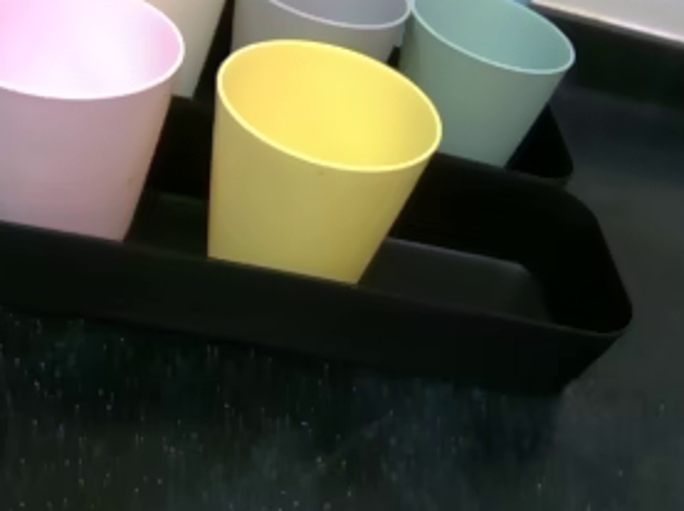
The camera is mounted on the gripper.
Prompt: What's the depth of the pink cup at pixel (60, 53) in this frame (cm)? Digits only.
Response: 30.4

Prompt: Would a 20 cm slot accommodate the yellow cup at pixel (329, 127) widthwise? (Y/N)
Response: Y.

